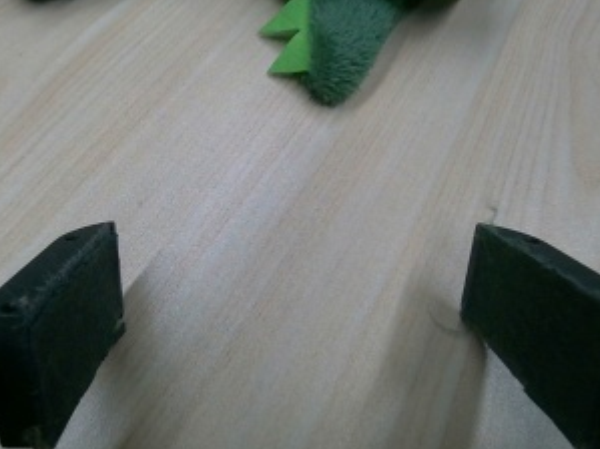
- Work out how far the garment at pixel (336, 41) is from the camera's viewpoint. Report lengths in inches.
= 5.1
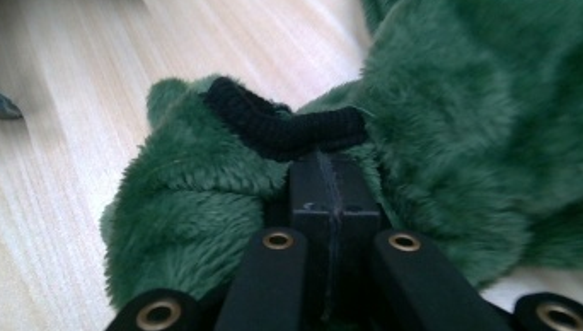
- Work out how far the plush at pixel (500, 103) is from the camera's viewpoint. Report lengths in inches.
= 3.7
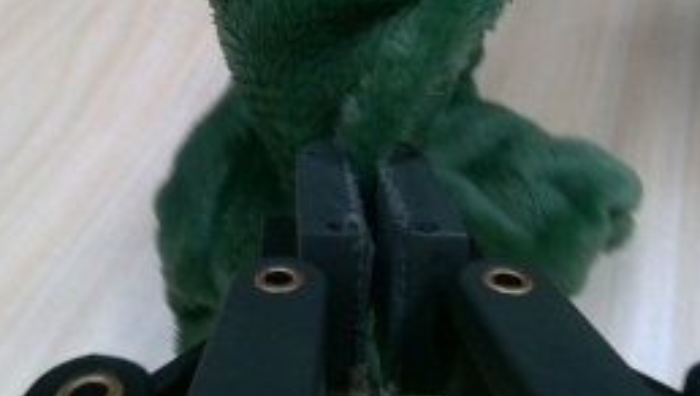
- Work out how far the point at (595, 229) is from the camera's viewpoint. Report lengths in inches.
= 5.7
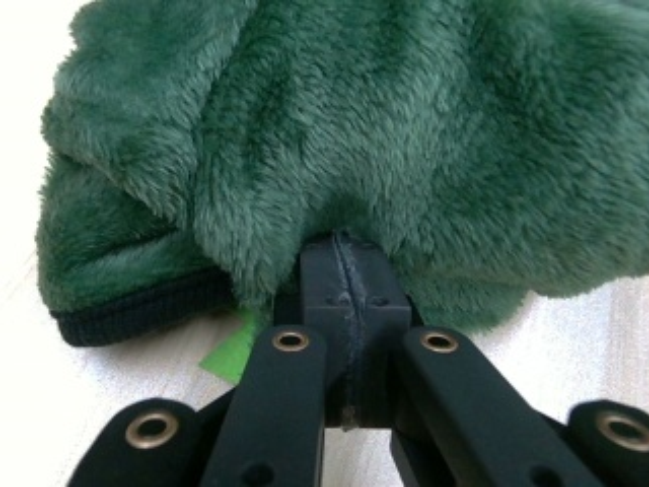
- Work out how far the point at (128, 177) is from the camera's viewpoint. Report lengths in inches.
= 3.5
